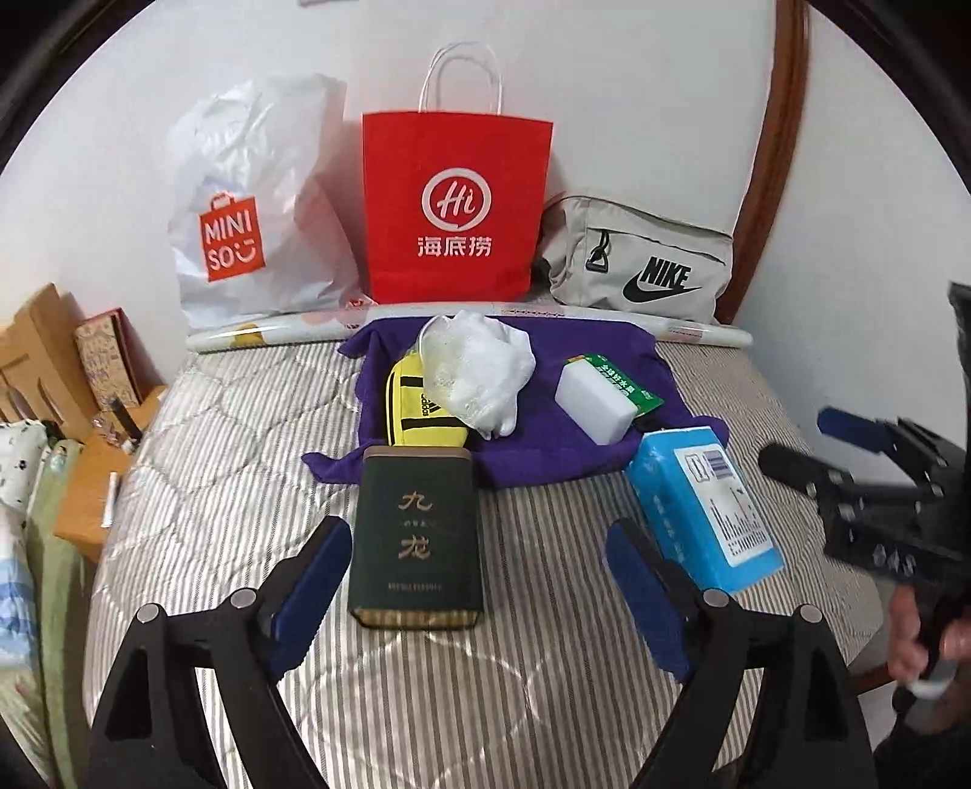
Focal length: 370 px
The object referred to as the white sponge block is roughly 85 mm long.
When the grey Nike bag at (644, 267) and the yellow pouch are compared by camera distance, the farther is the grey Nike bag.
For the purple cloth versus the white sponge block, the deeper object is the purple cloth.
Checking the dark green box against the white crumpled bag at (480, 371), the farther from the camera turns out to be the white crumpled bag.
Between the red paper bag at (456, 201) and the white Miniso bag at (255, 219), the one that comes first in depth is the white Miniso bag.
